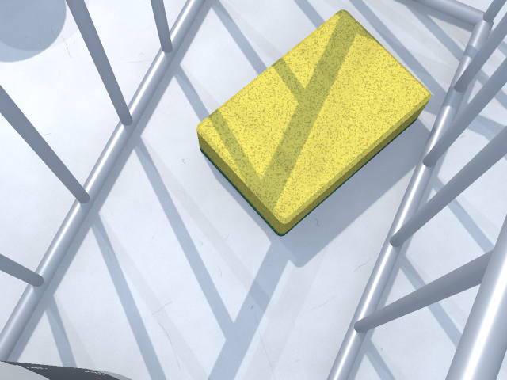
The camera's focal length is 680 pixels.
Does the point at (x=40, y=139) lie beyond 10 centimeters of the camera? Answer yes or no. yes
Kindly provide the distance between the point at (x=417, y=290) and the sponge near (x=311, y=121). Measure in cm. Roughly 14.2 centimeters in a straight line.
I'd like the distance from the camera to the point at (x=154, y=62). Measure in cm. The camera is 36.9 centimeters from the point at (x=154, y=62).
hey which is further back, the point at (x=397, y=245) or the point at (x=417, y=290) The point at (x=397, y=245) is further.
